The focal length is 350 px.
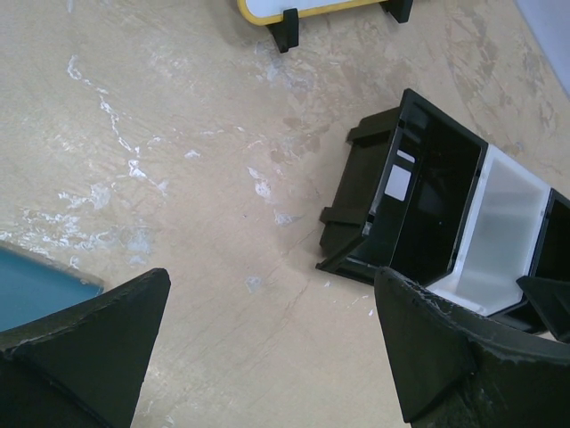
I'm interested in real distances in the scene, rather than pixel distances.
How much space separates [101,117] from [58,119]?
30 millimetres

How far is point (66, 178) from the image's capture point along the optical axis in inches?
10.52

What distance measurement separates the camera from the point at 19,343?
0.069m

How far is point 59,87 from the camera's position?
262mm

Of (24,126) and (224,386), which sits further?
(224,386)

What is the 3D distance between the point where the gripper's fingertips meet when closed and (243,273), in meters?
0.190

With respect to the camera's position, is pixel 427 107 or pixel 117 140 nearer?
pixel 117 140

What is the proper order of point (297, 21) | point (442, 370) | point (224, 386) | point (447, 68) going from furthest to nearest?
point (447, 68) > point (224, 386) > point (297, 21) > point (442, 370)

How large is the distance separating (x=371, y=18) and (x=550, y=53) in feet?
1.104

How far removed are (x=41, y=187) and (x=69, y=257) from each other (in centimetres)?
5.7

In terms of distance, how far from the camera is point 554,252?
419mm

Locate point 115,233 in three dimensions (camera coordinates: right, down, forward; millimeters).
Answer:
(-143, 13, 284)

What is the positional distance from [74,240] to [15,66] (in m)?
0.133

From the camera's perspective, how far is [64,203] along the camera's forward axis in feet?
0.878

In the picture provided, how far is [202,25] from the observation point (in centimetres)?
30.4

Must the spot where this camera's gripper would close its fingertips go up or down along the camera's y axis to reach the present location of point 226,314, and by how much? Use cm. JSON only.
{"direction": "down", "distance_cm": 6.7}

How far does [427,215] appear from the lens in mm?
370

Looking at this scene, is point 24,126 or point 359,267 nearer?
point 24,126

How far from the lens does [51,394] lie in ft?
0.240

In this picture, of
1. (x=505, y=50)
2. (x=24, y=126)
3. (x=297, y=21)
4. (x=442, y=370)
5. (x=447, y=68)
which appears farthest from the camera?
(x=505, y=50)

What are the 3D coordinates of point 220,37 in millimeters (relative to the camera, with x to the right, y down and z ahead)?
(-62, -163, 311)

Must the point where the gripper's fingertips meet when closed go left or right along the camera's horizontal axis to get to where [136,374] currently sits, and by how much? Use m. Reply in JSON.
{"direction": "left", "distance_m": 0.043}

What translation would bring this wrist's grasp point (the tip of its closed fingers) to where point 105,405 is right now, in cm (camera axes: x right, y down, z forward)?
(-4.3, 2.7, -5.3)

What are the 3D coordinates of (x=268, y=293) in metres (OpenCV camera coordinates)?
(-0.021, 0.076, 0.344)

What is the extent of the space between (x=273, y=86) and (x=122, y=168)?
15.9 centimetres

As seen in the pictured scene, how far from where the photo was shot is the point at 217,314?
0.324m
